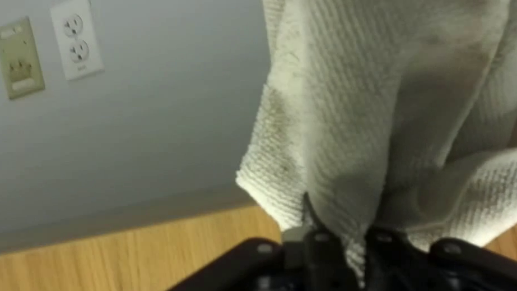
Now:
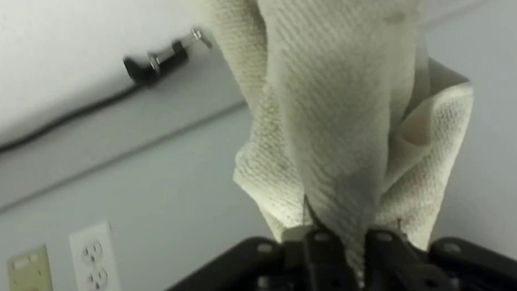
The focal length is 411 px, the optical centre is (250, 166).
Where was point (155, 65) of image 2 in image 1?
out of view
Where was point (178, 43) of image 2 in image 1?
out of view
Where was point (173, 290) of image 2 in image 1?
on the gripper
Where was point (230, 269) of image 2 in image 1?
on the gripper
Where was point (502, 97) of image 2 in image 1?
out of view
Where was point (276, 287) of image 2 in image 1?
on the gripper
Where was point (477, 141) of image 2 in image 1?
out of view
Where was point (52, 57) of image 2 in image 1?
out of view
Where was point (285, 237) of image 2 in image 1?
on the gripper
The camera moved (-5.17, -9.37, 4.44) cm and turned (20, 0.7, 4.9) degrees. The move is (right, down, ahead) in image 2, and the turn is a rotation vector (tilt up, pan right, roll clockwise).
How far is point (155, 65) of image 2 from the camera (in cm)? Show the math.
Match in image 1: out of view, so can't triangulate
Depth by eye: about 60.8 cm
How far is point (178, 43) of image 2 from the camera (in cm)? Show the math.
Match in image 1: out of view, so can't triangulate
Depth by eye: about 59.1 cm
